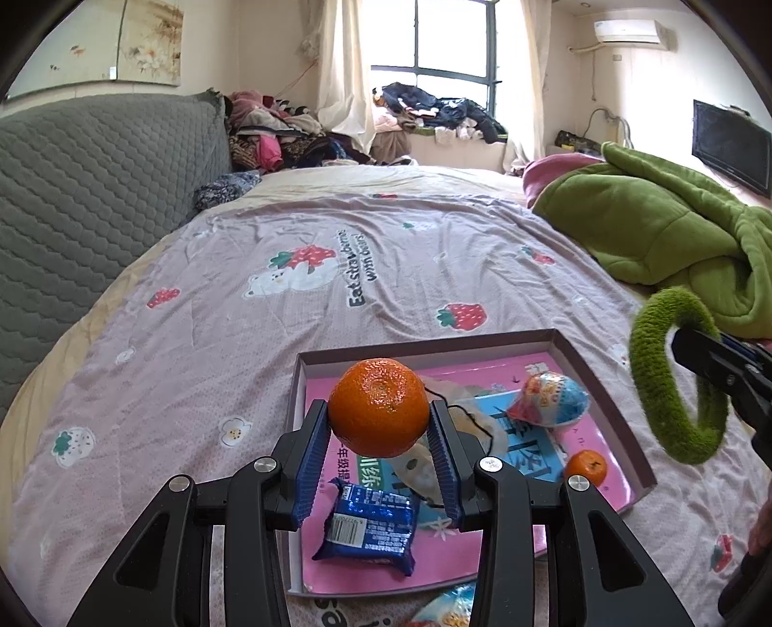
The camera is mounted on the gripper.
> Hey, how wide's the orange at column 376, row 405, in metres?
Approx. 0.037 meters.
> If you measured straight from the orange at column 376, row 405 to the green blanket at column 620, row 205 with a ruler, what would you get, in metres?
Approx. 0.727 meters.
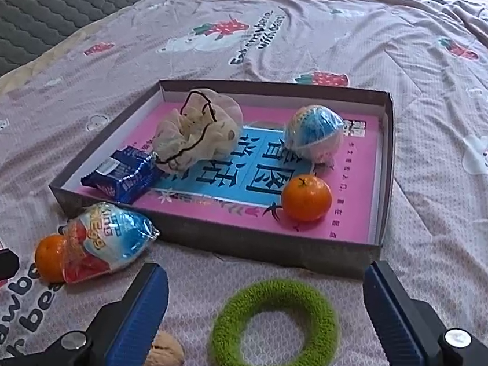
> If you measured straight from the orange at column 305, row 197 to the foil-wrapped toy egg at column 315, row 129 with a ruler, what would you get, in metres?
Approx. 0.064 meters.
